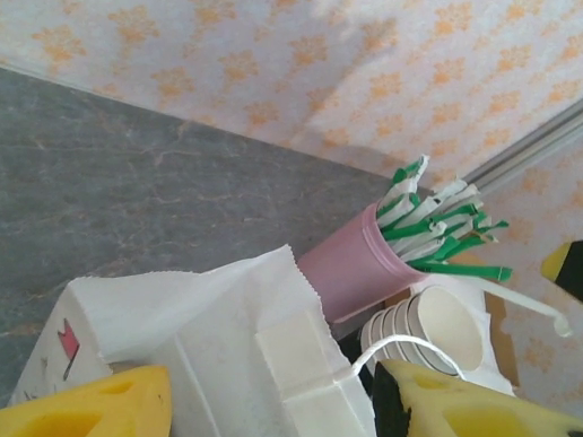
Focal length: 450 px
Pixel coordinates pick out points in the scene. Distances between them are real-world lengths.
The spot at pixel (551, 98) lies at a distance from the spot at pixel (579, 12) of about 0.17 metres.
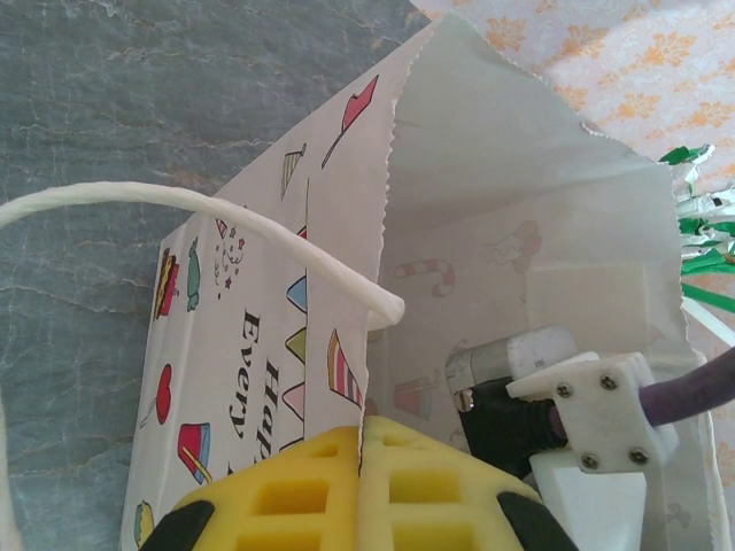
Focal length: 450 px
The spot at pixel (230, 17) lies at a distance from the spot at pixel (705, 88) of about 0.58 metres.
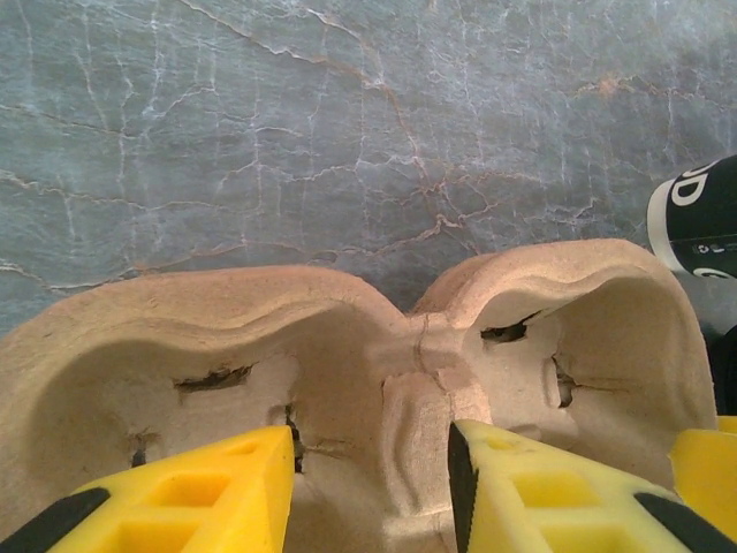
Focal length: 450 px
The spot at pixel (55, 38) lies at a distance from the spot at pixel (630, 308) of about 0.21 metres.
